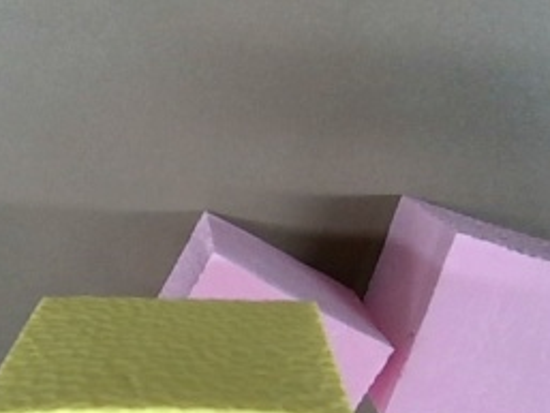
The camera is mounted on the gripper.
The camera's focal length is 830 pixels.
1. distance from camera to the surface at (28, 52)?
27.9 centimetres.
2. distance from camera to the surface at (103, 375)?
13.7 centimetres.
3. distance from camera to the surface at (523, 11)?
29.6 centimetres.
